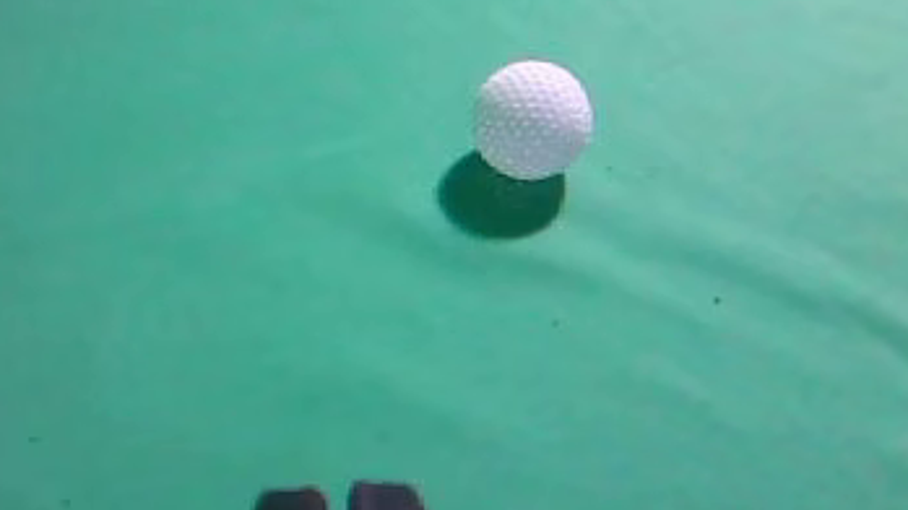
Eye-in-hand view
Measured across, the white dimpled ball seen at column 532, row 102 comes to 3.8 cm.
